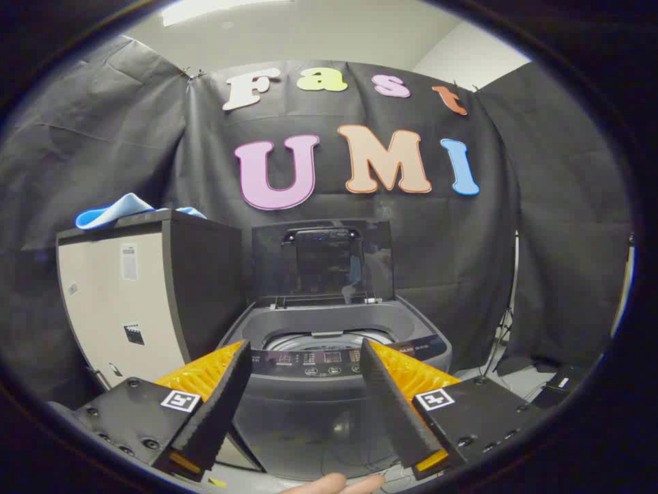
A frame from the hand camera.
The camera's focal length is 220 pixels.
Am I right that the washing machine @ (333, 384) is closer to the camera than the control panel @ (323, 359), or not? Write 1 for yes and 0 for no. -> 1
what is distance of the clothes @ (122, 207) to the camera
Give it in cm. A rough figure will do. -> approx. 22 centimeters
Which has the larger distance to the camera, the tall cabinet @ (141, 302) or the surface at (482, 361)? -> the surface at (482, 361)
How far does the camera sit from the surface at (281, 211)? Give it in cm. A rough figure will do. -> approx. 74 centimeters
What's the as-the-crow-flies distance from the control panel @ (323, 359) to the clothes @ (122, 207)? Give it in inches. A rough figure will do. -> approx. 16 inches
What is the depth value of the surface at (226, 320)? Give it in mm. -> approx. 392 millimeters
